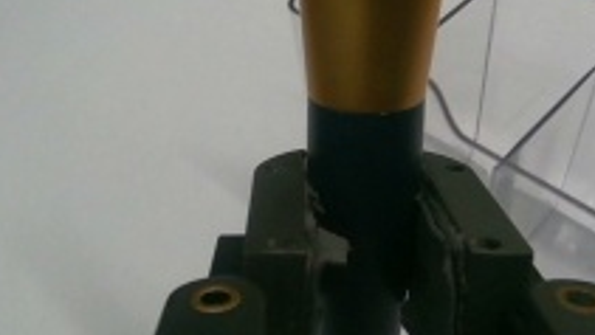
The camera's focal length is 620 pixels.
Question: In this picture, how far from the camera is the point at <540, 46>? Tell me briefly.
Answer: About 21.3 cm from the camera.

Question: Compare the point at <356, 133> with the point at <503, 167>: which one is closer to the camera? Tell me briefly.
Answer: The point at <356, 133> is closest.

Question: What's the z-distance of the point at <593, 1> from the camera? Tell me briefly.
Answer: Somewhere near 18.4 cm.

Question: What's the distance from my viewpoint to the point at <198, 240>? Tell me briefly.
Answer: The point at <198, 240> sits about 27.2 cm away.

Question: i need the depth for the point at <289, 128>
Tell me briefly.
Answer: 30.7 cm, roughly.

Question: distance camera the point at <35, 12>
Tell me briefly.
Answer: 40.4 cm, roughly.

